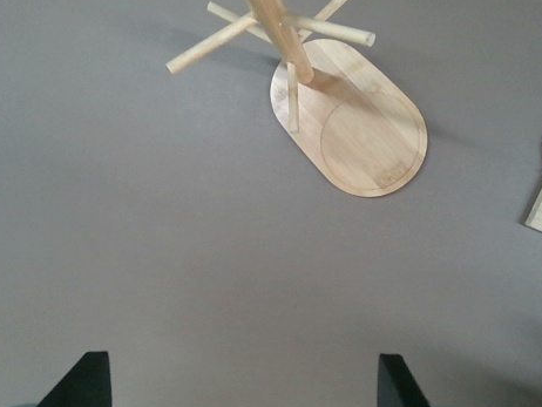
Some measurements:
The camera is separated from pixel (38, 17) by 25.4 inches.
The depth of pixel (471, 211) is 21.7 inches.
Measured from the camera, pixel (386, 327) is 22.7 inches away.
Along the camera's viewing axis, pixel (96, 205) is 25.3 inches out.
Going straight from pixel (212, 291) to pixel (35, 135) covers 13.5 inches.
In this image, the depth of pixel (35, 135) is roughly 25.8 inches.
